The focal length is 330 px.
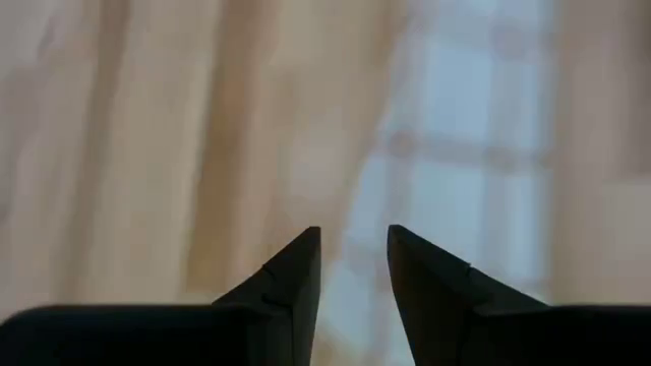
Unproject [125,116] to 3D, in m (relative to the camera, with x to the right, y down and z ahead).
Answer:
(-0.143, -0.050, 0.231)

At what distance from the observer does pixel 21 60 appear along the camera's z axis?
0.789 feet

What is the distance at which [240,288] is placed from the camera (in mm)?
63

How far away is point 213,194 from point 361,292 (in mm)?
116

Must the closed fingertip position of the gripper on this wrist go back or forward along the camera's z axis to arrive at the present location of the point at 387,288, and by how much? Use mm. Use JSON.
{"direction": "forward", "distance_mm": 97}

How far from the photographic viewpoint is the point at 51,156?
230 mm

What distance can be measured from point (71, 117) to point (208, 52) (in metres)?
0.108

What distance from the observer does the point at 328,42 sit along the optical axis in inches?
9.00

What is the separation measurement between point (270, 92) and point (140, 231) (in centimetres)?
12.8

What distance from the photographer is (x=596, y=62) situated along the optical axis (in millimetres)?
216

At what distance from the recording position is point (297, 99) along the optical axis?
0.737ft

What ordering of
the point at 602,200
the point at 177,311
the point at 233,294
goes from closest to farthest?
the point at 177,311 < the point at 233,294 < the point at 602,200

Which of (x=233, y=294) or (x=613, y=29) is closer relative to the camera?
(x=233, y=294)

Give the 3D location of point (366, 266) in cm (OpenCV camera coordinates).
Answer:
(2.4, 5.1, 20.9)

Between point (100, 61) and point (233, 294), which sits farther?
point (100, 61)

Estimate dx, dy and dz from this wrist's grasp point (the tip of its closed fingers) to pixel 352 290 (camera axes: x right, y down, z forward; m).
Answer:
(0.005, 0.046, 0.098)

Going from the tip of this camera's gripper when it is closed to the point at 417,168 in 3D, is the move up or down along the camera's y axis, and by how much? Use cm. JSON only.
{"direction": "up", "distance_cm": 3.1}

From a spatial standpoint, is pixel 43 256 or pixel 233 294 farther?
pixel 43 256

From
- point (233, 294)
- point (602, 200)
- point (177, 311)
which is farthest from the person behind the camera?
point (602, 200)

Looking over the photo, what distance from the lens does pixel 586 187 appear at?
20.7 centimetres

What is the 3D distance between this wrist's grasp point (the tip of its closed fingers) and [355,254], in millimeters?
104

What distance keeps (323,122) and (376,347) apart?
147 mm

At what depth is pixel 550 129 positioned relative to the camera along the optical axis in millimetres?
213

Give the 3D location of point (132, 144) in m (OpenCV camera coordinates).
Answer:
(-0.136, -0.029, 0.227)

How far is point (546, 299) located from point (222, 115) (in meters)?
0.240

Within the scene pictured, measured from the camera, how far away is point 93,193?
225mm
